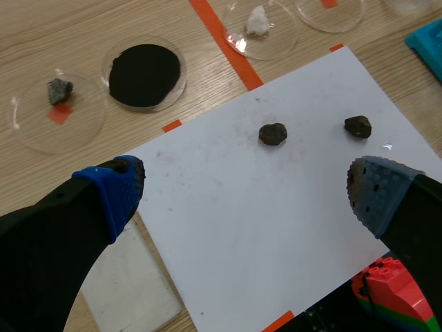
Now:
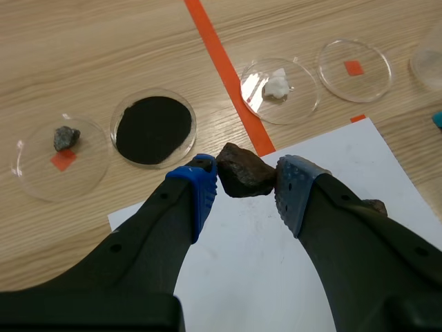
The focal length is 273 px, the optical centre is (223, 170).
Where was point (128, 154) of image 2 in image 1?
[125, 100]
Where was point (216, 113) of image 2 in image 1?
[203, 55]
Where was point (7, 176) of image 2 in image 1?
[6, 135]
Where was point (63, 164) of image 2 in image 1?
[60, 118]
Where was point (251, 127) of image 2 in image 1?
[237, 65]
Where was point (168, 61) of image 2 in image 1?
[148, 10]
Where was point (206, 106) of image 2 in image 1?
[192, 49]
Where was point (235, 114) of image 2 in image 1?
[221, 54]
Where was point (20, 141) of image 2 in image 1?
[13, 98]
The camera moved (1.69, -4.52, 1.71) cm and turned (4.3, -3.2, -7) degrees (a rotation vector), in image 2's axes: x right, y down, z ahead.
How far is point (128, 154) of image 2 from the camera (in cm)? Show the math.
In image 1: (125, 100)
Lens distortion: small
Corrected for the turn = (125, 100) rotated by (-4.3, 3.2, 7) degrees = (151, 112)
Shift in y = 112 − 154 = -42 px
Pixels from centre = 112 − 170 = -58 px
Depth = (focal length × move down − pixels from centre × move ahead) ÷ shift = (273 × (-4.52) − (-58) × 1.71) ÷ (-42) = (-1233.96 − (-99.18)) ÷ (-42) = -1134.78 ÷ (-42) = 27.0 cm
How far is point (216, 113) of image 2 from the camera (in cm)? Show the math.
In image 1: (203, 55)
Lens distortion: small
Corrected for the turn = (203, 55) rotated by (-4.3, 3.2, 7) degrees = (231, 78)
Shift in y = 78 − 113 = -35 px
Pixels from centre = 78 − 170 = -92 px
Depth = (focal length × move down − pixels from centre × move ahead) ÷ shift = (273 × (-4.52) − (-92) × 1.71) ÷ (-35) = (-1233.96 − (-157.32)) ÷ (-35) = -1076.64 ÷ (-35) = 30.8 cm
